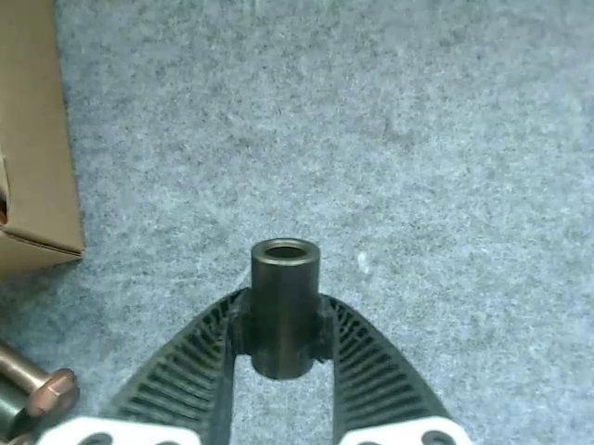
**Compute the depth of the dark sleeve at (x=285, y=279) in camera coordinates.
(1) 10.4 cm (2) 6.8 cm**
1

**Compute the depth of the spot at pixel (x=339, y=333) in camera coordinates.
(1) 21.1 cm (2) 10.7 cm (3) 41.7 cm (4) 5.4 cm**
2

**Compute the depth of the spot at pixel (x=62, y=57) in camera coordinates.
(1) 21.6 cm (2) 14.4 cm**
1

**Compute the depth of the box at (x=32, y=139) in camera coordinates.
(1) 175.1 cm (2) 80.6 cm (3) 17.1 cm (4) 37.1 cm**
3

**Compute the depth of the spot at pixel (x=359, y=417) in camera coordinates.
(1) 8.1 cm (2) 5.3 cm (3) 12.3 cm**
1

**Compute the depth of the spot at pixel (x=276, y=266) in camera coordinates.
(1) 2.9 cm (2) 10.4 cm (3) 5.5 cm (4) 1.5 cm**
2

